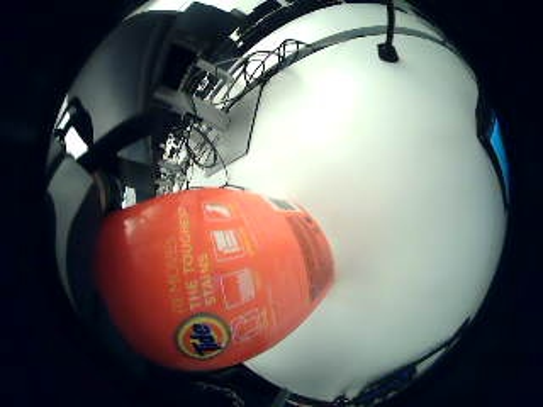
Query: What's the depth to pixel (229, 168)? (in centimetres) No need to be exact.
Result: 28 cm
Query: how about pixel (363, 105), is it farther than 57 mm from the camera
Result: yep
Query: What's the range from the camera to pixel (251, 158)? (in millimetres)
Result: 233 mm
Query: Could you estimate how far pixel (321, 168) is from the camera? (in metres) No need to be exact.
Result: 0.14 m
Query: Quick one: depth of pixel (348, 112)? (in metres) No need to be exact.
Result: 0.13 m
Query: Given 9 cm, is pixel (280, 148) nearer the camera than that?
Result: nope
